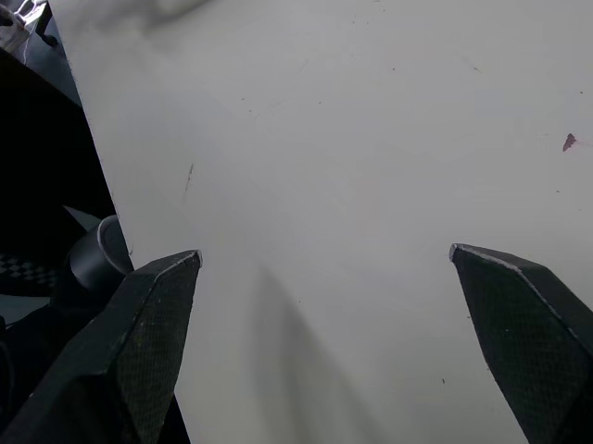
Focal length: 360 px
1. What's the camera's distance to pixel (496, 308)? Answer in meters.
0.081 m.
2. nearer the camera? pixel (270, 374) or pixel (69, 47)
Pixel (270, 374).
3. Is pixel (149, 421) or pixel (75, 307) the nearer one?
Pixel (149, 421).
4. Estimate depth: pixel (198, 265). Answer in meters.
0.102 m.
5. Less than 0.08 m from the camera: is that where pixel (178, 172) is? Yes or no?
No.
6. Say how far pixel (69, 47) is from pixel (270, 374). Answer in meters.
0.338 m.
